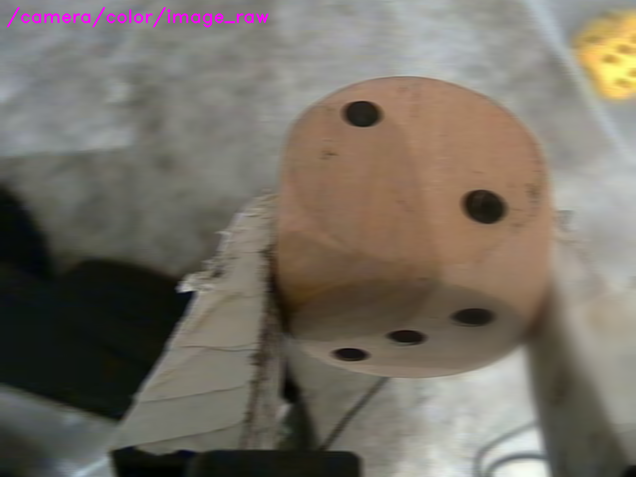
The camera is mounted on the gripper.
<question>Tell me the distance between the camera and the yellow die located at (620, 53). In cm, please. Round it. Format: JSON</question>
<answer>{"result_cm": 35}</answer>
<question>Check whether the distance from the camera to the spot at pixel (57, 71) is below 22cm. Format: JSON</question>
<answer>{"result": false}</answer>
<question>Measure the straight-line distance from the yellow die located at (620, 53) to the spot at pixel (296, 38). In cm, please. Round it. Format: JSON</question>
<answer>{"result_cm": 24}</answer>
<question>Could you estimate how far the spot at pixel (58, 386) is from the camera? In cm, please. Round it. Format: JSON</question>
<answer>{"result_cm": 28}</answer>
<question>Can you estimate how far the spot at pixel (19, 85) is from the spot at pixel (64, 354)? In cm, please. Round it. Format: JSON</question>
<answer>{"result_cm": 26}</answer>
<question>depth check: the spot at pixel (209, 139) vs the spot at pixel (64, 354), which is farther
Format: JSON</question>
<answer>{"result": "spot at pixel (209, 139)"}</answer>
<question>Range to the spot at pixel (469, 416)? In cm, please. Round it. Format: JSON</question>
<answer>{"result_cm": 62}</answer>
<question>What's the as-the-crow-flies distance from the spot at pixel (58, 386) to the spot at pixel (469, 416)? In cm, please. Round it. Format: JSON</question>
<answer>{"result_cm": 49}</answer>
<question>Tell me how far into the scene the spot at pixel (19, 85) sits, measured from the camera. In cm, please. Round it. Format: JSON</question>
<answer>{"result_cm": 43}</answer>
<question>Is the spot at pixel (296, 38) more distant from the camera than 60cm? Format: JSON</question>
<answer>{"result": false}</answer>
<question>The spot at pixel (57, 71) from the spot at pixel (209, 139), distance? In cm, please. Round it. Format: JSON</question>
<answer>{"result_cm": 13}</answer>
